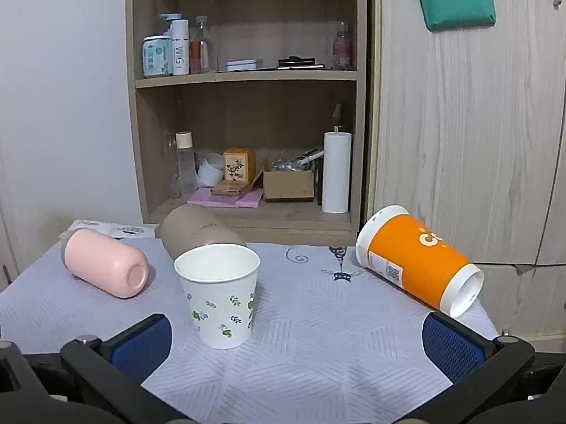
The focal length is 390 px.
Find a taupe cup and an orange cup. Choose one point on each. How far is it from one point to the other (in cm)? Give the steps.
Taupe cup: pixel (190, 226), depth ≈ 42.8 cm
Orange cup: pixel (397, 247), depth ≈ 41.9 cm
Difference in the image plane ≈ 23.1 cm
Depth difference = 42.8 - 41.9 = 0.9 cm
Straight-line distance = √(difference in the image plane² + depth difference²) = √(23.1² + 0.9²) = 23.1 cm
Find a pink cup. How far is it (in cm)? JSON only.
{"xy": [97, 259], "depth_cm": 40.4}
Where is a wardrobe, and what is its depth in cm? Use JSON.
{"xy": [490, 124], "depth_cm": 65.0}
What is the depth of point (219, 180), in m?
1.018
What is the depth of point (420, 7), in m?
0.583
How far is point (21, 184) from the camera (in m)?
1.260
